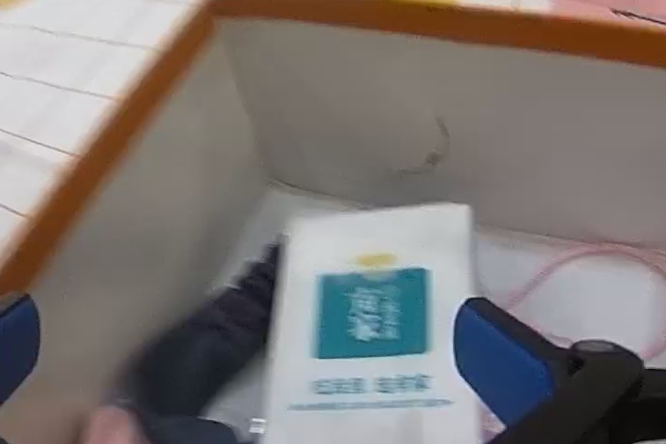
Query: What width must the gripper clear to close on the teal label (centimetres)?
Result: The teal label: about 3.5cm.
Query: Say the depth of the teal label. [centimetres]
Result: About 20.8cm from the camera.
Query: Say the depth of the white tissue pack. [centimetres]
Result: Its depth is about 19.2cm.
